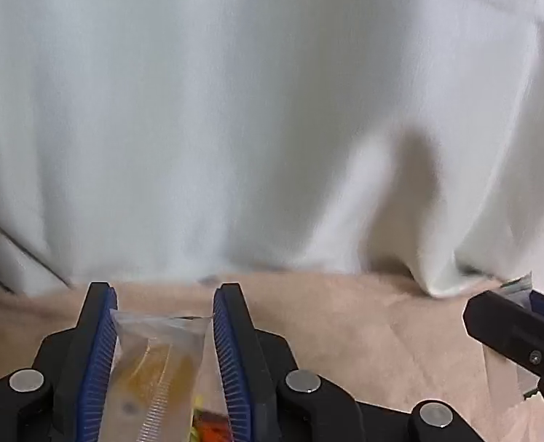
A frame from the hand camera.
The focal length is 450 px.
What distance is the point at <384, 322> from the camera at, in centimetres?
~39.8cm.
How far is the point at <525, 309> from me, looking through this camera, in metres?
~0.161m.
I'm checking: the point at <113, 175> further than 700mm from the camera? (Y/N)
N.
